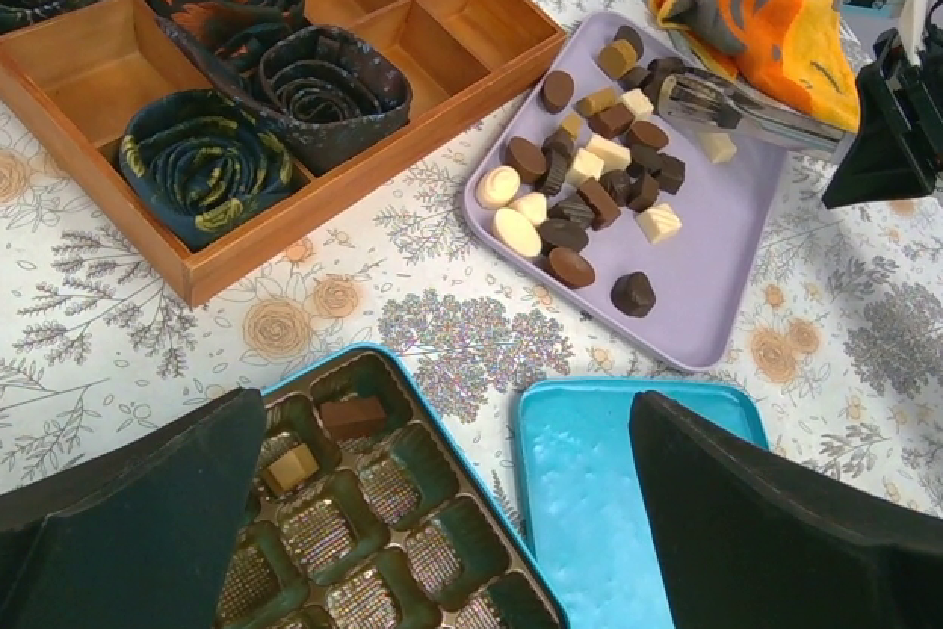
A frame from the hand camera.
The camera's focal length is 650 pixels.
### Would panning the wrist camera slightly right bring the wooden box @ x=77, y=68 nearer the image centre?
no

### Pushing the wooden box @ x=77, y=68 rightward: does that bring it nearer the image centre?
yes

### Where, left or right, would the lilac tray @ x=695, y=265 be in a top-bottom flipped copy of the picture?
right

